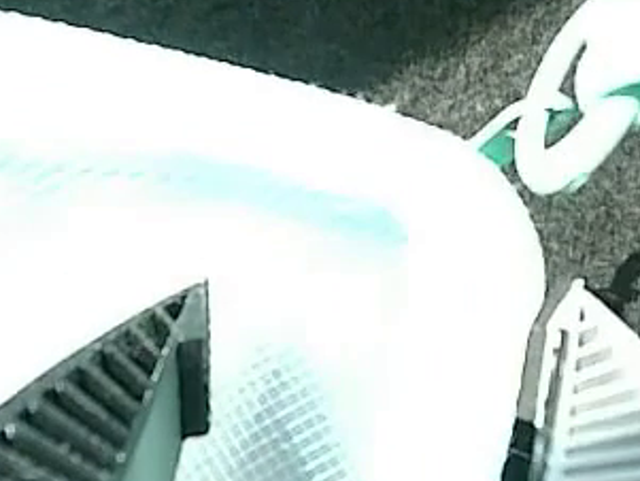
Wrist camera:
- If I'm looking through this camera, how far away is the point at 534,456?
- It's 10cm away.
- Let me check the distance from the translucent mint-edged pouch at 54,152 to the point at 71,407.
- Roughly 6cm.
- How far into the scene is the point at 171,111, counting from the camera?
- I'd estimate 15cm.
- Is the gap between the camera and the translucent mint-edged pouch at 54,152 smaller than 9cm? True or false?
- False
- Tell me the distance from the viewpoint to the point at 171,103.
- About 15cm from the camera.
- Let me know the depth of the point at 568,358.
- The camera is 11cm from the point at 568,358.
